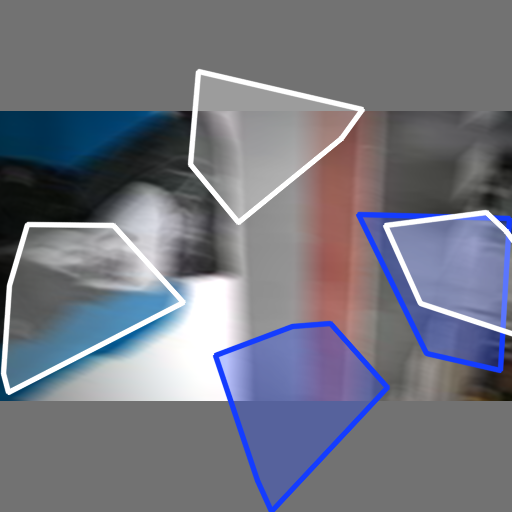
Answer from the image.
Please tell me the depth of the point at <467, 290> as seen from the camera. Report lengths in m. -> Around 7.63 meters.
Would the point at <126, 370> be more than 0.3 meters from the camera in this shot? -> Yes
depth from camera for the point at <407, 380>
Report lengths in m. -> Somewhere near 5.36 meters.
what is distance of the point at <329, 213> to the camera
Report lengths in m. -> 2.92 meters.
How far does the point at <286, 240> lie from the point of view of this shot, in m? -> The depth is 2.42 meters.
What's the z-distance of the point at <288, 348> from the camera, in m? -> The depth is 2.64 meters.
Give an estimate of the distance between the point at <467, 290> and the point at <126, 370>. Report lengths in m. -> The distance is about 7.83 meters.
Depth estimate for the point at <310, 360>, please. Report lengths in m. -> Looks like 3.02 meters.
